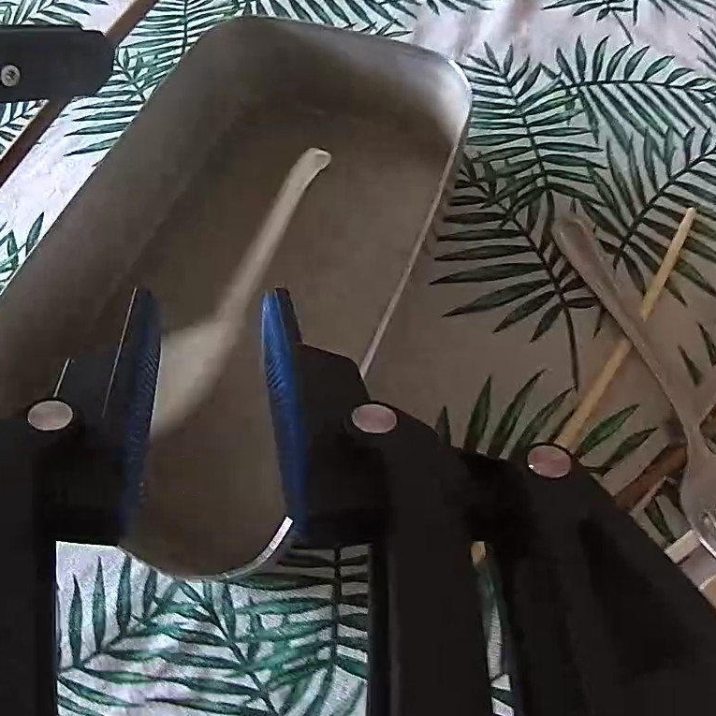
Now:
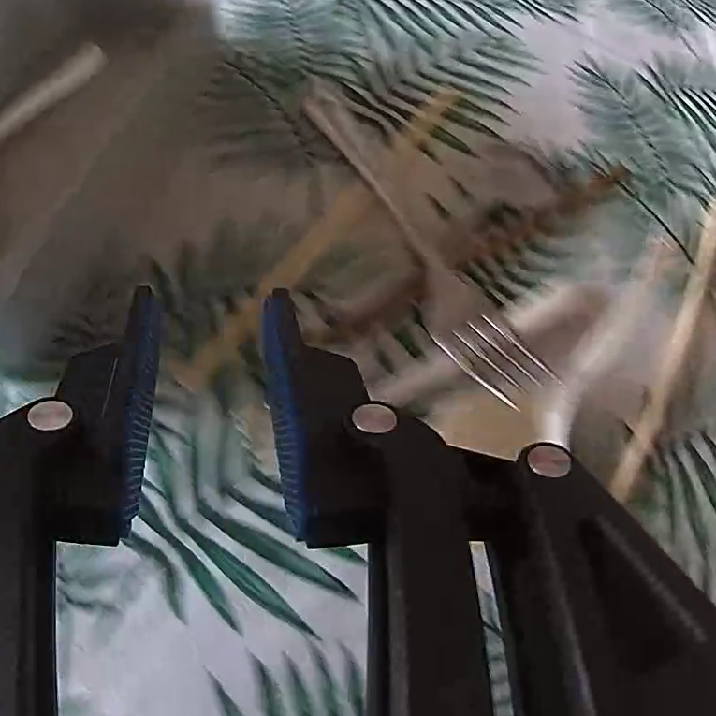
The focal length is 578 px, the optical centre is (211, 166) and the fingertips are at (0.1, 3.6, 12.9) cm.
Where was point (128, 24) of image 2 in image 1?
[334, 110]
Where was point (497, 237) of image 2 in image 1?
out of view
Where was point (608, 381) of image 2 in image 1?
out of view
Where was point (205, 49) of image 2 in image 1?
[452, 156]
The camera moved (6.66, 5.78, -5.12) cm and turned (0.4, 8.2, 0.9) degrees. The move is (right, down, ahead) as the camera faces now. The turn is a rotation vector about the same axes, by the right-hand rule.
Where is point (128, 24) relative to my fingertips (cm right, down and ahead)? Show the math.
Same point in image 1: (334, 110)
Lens distortion: small
Corrected for the turn = (334, 110) rotated by (-0.4, -8.2, -0.9) degrees = (249, 114)
Parallax in x = 249 - 128 = 121 px
Pixels from centre = 249 - 211 = 38 px
Depth = (focal length * move right - pixels from centre * move ahead) / parallax = (578 * 6.66 - 38 * (-5.12)) / 121 = (3849.48 - (-194.56)) / 121 = 4044.04 / 121 = 33.4 cm
Right of the camera: about -4.9 cm
Down from the camera: about -8.4 cm
From the fingertips = (right, down, depth) - fingertips = (-4.9, -8.4, 33.4) - (0.1, 3.6, 12.9) = (-5.0, -12.0, 20.5) cm
Would the fingertips close on that exact spot? no
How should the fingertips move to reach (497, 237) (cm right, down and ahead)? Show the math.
Same point in image 1: out of view, so can't triangulate
Depth: about 22.1 cm
Right of the camera: about 12.1 cm
Down from the camera: about 3.0 cm
From the fingertips = (right, down, depth) - fingertips = (12.1, 3.0, 22.1) - (0.1, 3.6, 12.9) = (12.0, -0.6, 9.2) cm
Would the fingertips close on that exact spot? no
